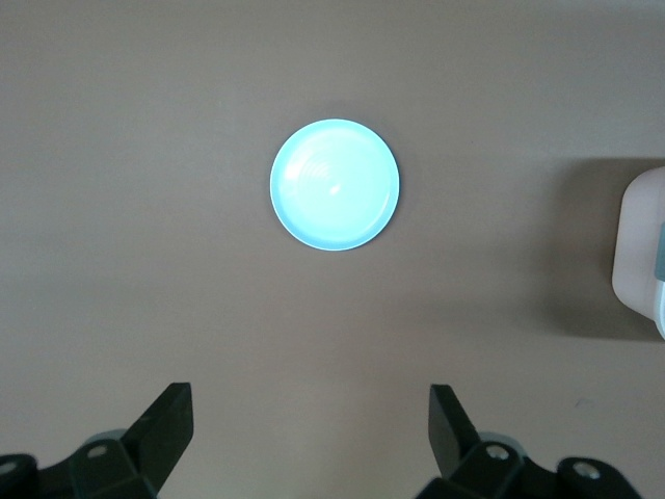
The light blue plate is how far from the camera?
Approximately 58.3 cm.
Could a parallel gripper set to 10 cm close around the light blue plate?
No.
